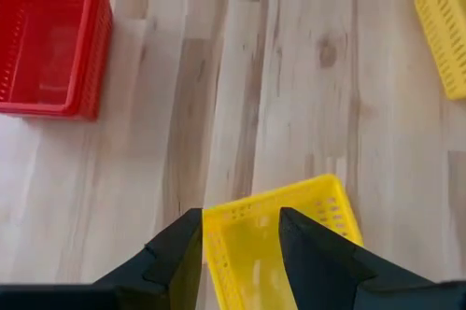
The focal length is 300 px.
Looking at the image, is the red basket at (26, 71) situated on the gripper's left or right?
left

Along the approach direction, how far must the gripper still advance to reach the red basket at (26, 71), in cm? No need to be exact.
23

